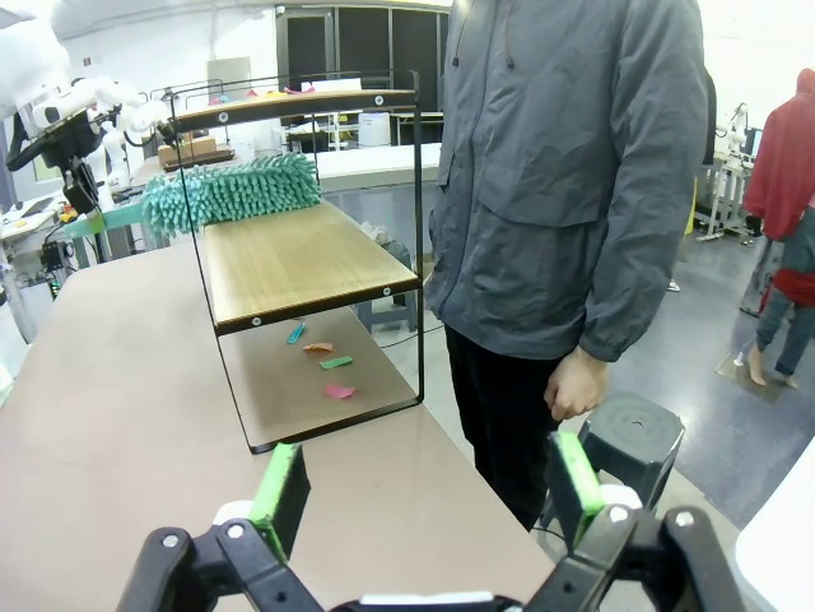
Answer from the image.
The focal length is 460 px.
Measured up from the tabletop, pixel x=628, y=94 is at 35.5 cm.
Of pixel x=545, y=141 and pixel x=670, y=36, pixel x=545, y=141 is lower.
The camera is 34.8 cm above the tabletop.
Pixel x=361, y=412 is 0.0 cm above the tabletop.
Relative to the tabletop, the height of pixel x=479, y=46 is 40.9 cm.
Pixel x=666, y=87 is 36.8 cm above the tabletop.
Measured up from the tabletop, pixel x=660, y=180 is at 26.6 cm.
